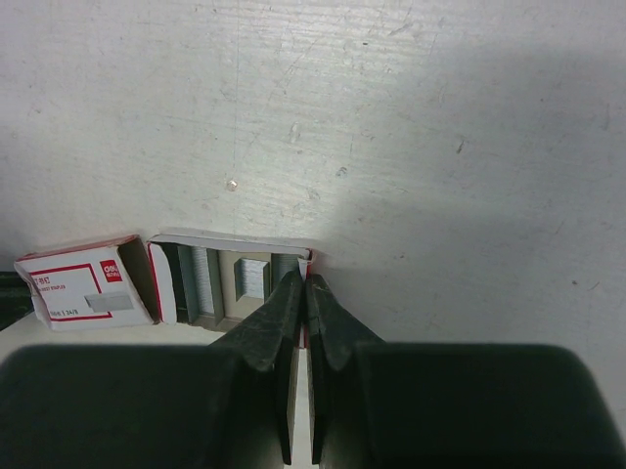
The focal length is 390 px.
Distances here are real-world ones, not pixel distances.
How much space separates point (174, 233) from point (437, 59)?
0.118 m

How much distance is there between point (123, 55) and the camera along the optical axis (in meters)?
0.140

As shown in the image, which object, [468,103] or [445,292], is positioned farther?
[445,292]

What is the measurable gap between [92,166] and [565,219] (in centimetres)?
17.7

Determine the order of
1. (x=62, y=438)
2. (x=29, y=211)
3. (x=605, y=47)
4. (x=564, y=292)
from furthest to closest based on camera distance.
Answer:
1. (x=29, y=211)
2. (x=564, y=292)
3. (x=605, y=47)
4. (x=62, y=438)

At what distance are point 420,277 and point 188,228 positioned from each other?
93 millimetres

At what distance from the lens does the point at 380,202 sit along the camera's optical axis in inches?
5.21

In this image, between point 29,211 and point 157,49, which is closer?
point 157,49

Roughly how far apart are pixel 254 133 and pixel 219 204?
32mm

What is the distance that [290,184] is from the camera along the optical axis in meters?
0.139

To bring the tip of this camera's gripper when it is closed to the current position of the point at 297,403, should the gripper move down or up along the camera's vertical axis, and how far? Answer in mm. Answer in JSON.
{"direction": "down", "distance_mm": 58}

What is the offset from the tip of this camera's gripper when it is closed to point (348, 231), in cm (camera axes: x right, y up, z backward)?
(1.6, 1.9, 1.0)

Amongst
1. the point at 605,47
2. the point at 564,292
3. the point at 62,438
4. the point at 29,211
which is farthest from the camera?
the point at 29,211

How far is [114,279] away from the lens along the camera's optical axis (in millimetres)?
164

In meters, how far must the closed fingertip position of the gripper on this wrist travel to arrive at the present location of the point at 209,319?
0.047

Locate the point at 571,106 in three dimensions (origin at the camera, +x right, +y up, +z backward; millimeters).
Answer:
(74, 36, -108)

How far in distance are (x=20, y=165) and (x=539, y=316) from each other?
221 millimetres

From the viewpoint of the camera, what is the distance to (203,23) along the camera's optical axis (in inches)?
5.04

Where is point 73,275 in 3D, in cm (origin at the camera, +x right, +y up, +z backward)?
(-10.6, -1.9, -17.0)

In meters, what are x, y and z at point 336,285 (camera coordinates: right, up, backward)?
(0.010, -0.020, -0.148)

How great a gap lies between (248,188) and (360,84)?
2.13 inches

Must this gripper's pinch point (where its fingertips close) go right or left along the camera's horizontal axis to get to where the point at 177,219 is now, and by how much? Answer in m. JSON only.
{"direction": "left", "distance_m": 0.052}

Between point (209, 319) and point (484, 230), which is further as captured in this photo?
point (209, 319)

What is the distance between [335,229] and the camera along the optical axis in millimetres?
140

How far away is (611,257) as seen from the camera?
0.118m

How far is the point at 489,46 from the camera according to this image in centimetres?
10.8

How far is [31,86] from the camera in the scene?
15.5 cm
